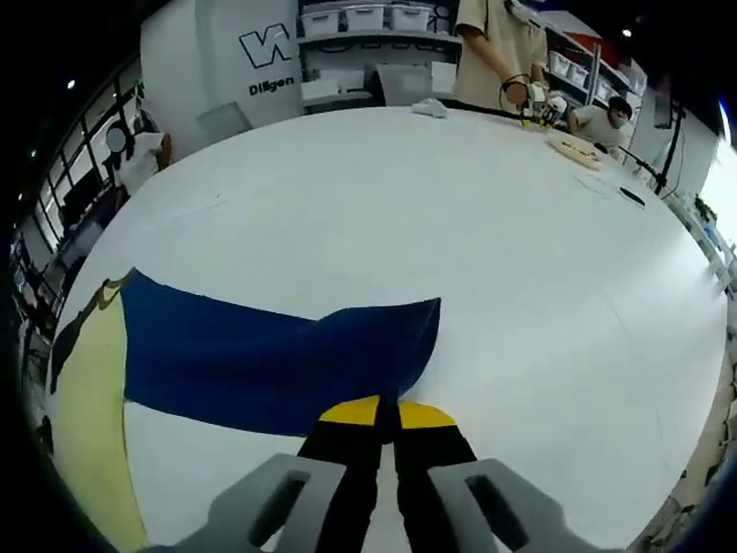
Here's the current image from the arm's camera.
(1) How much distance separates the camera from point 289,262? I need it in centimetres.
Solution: 23.0 centimetres
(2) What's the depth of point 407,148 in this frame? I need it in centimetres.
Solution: 41.5 centimetres
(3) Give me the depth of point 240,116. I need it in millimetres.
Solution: 1337 millimetres
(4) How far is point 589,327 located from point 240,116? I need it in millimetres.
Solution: 2276 millimetres
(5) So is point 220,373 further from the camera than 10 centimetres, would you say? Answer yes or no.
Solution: Yes
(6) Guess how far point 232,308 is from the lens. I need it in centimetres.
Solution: 18.9 centimetres
